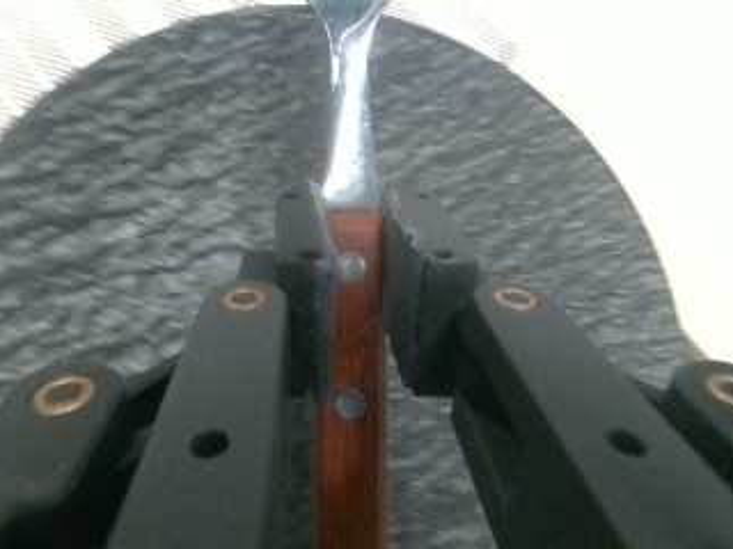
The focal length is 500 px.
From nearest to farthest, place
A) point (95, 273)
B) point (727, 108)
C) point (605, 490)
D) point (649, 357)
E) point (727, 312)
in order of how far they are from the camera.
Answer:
point (605, 490) < point (95, 273) < point (649, 357) < point (727, 312) < point (727, 108)

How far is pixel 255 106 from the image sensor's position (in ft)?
0.491

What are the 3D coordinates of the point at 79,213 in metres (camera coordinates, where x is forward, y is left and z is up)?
(0.131, 0.080, 0.017)

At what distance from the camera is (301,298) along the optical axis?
8.4 centimetres

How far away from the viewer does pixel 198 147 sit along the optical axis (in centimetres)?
14.4

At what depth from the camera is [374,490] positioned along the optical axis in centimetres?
9.9

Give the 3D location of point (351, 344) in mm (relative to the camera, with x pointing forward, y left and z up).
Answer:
(100, 3, -14)

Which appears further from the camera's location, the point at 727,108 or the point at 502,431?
the point at 727,108

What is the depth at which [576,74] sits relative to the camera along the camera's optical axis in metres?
0.196

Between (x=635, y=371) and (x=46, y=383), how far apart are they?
0.151m

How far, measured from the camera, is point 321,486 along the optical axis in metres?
0.097

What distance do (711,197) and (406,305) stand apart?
0.530 ft

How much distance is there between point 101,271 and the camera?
5.19 inches

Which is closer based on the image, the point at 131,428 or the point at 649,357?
the point at 131,428

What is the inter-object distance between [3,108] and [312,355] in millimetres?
138

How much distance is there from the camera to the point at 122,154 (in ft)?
0.448

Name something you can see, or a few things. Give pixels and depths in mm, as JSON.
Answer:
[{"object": "plate", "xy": [117, 229], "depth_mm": 135}, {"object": "reddish wooden handle", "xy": [353, 378], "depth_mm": 100}]

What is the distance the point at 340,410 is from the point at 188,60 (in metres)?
0.112
